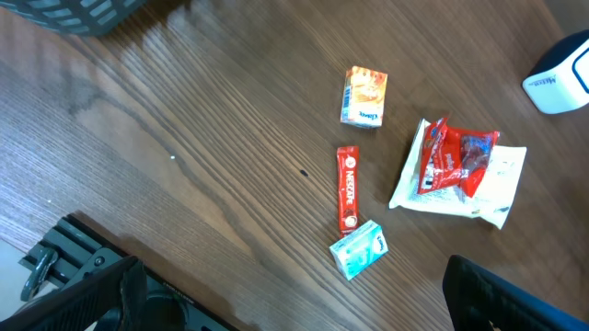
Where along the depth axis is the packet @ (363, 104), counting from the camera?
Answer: 15.6 in
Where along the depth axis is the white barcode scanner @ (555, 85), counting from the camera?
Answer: 18.8 in
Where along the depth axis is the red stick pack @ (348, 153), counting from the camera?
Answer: 16.3 in
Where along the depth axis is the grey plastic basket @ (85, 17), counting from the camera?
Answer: 10.6 in
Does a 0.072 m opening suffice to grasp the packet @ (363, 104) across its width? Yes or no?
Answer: yes
